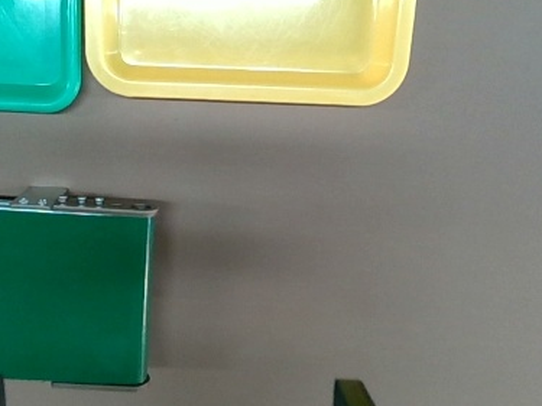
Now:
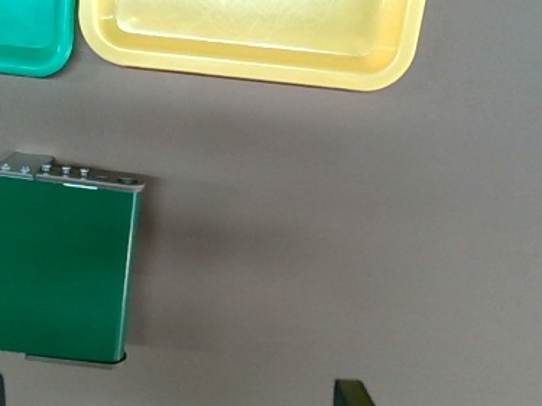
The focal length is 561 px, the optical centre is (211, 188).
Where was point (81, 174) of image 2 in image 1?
[96, 203]
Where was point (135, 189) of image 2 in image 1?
[148, 215]
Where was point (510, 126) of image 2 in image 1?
[506, 130]
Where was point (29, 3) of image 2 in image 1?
[37, 44]
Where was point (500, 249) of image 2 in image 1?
[507, 249]
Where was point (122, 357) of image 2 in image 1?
[145, 379]
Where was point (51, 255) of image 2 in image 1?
[71, 283]
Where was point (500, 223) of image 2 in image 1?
[504, 224]
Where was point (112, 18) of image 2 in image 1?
[116, 52]
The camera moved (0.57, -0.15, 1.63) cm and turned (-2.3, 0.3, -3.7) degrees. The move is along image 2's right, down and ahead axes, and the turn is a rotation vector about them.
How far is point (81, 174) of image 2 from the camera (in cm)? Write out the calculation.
In image 1: (96, 203)
Lens distortion: small
Corrected for the turn = (96, 203) rotated by (2.3, -0.3, 3.7) degrees = (93, 173)
Parallax in x = 93 - 81 = 12 px
Pixels from centre = 93 - 211 = -118 px
Depth = (focal length * move right - pixels from centre * move ahead) / parallax = (561 * 0.57 - (-118) * 1.63) / 12 = (319.77 - (-192.34)) / 12 = 512.11 / 12 = 42.7 cm
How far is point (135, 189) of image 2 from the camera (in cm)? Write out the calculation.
In image 1: (148, 215)
Lens distortion: small
Corrected for the turn = (148, 215) rotated by (2.3, -0.3, 3.7) degrees = (144, 188)
Parallax in x = 144 - 135 = 9 px, too small to triangulate
Depth by eye: about 42.9 cm
